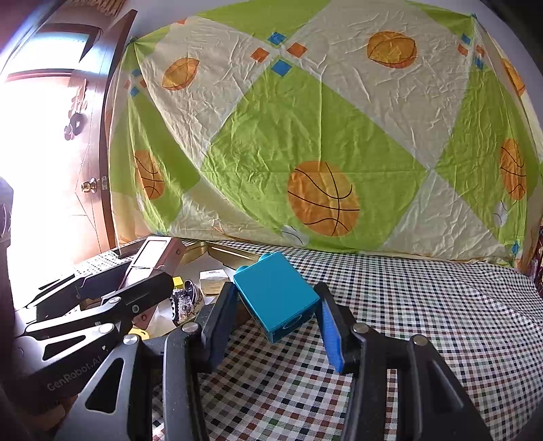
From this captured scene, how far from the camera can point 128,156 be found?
56.1 centimetres

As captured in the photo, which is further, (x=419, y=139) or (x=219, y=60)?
(x=219, y=60)

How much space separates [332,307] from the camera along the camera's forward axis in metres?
0.09

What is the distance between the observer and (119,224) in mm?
618

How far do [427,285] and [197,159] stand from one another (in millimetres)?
593

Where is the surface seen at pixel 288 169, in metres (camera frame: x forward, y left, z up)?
(0.426, -0.032, 0.136)

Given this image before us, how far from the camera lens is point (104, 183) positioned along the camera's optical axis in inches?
23.68

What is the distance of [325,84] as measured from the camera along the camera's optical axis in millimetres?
350

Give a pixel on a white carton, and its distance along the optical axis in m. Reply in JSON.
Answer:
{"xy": [212, 280], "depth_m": 0.265}

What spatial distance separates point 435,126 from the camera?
0.986ft

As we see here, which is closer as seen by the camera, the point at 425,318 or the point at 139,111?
the point at 425,318

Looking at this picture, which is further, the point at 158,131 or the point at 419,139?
the point at 158,131

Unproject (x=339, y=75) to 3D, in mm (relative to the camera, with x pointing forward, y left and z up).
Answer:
(335, -140, 338)

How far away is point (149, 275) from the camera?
0.409ft

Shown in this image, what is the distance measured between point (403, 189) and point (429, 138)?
13.5 centimetres

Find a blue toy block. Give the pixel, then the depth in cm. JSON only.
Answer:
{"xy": [275, 300], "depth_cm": 9.9}

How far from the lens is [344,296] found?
309 mm

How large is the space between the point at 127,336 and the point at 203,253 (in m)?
0.37

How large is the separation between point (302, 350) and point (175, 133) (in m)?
0.58
